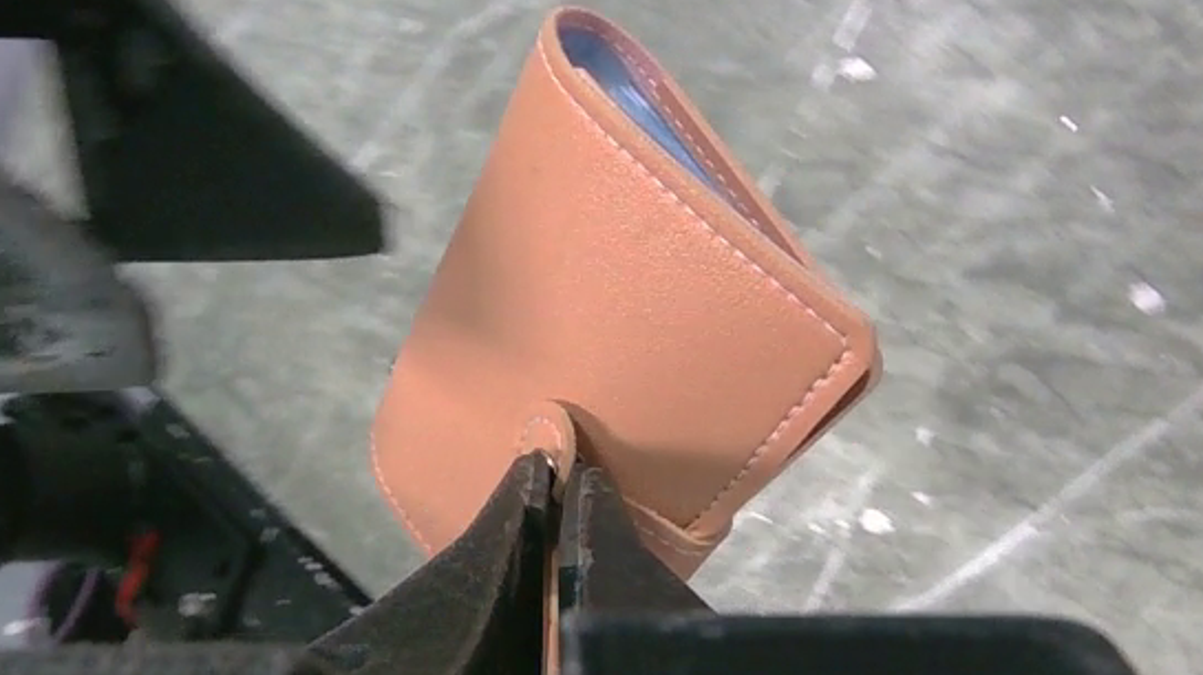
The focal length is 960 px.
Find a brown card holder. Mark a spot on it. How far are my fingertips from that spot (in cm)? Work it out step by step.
Where the fingertips would meet: pixel (567, 486), depth ~ 14.9 cm
Brown card holder: pixel (636, 338), depth ~ 14.4 cm
Forward = object depth - fingertip depth = 14.4 - 14.9 = -0.5 cm
Right of the fingertips ~ 1.1 cm
Down from the fingertips ~ -2.3 cm
Distance = sqrt(forward**2 + right**2 + down**2) = sqrt((-0.5)**2 + 1.1**2 + (-2.3)**2) = 2.6 cm
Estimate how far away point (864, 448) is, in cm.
28.7
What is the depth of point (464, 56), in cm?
39.7
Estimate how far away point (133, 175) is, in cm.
21.9
